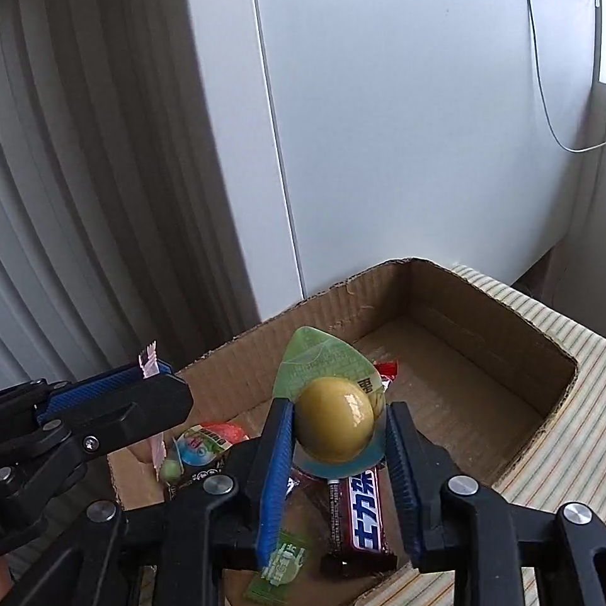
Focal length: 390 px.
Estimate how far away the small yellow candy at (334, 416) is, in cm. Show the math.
Real span ≈ 2.5 cm
Opposite edges: (334, 377), (334, 463)
Apparent span = 463 - 377 = 86 px
Depth = focal length * real span / apparent span = 390 * 2.5 / 86 = 11.3 cm
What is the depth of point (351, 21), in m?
0.190
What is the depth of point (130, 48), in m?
0.209
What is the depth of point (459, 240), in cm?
39.7
